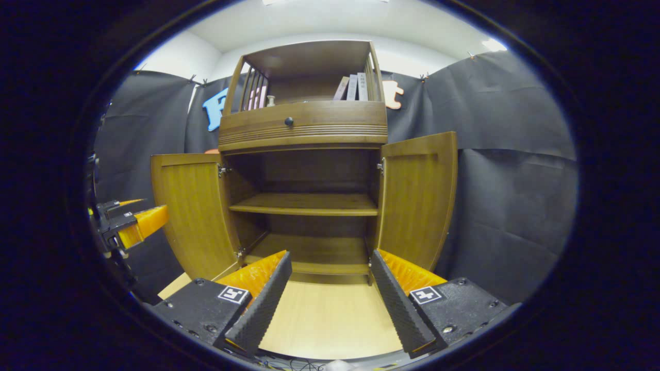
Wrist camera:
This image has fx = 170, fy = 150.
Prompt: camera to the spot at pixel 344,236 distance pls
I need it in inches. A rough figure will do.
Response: 35 in

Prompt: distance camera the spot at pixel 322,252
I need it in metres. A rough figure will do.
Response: 0.71 m

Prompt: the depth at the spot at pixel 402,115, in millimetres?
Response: 957 mm

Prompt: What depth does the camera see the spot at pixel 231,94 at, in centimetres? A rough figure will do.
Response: 45 cm

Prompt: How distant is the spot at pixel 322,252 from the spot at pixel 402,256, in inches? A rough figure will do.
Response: 19 in

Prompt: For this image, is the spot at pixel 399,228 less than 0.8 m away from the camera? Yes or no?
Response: yes

